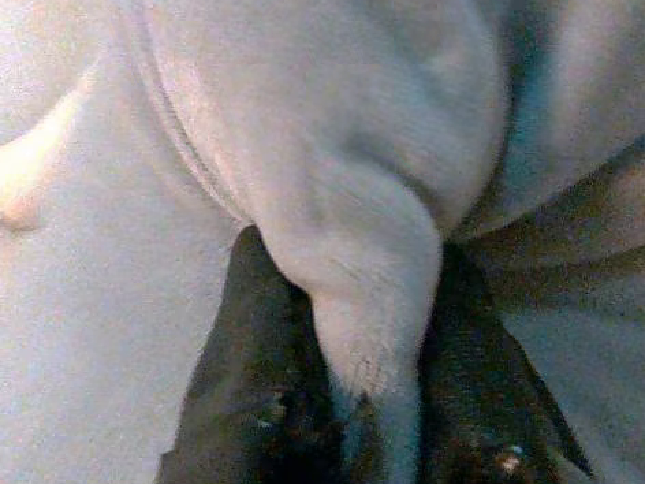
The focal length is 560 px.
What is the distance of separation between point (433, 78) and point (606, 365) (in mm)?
69

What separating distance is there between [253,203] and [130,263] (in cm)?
5.4

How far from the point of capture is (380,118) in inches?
2.46

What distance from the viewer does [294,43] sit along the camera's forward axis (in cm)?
6.2

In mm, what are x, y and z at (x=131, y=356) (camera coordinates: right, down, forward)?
(-36, 21, 104)

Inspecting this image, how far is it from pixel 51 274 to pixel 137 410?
40 millimetres

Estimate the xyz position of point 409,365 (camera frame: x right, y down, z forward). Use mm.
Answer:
(10, 14, 63)

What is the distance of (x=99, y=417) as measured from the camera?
3.95 inches

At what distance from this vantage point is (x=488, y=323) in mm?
64

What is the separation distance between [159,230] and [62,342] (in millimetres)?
30

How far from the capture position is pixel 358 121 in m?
0.063

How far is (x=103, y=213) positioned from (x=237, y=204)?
0.051 metres

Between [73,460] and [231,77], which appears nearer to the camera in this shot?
[231,77]

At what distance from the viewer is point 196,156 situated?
8.4 cm

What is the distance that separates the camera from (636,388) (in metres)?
0.103

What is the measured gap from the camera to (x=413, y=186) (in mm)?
64

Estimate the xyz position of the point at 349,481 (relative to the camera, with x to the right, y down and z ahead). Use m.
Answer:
(0.003, 0.026, 0.061)

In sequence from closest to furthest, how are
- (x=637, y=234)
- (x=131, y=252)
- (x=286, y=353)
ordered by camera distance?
(x=286, y=353) → (x=637, y=234) → (x=131, y=252)

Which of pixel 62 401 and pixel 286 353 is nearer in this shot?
pixel 286 353

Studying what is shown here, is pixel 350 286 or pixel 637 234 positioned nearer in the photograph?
pixel 350 286

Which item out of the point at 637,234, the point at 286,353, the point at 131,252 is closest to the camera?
the point at 286,353

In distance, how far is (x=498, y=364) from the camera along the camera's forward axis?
62 millimetres
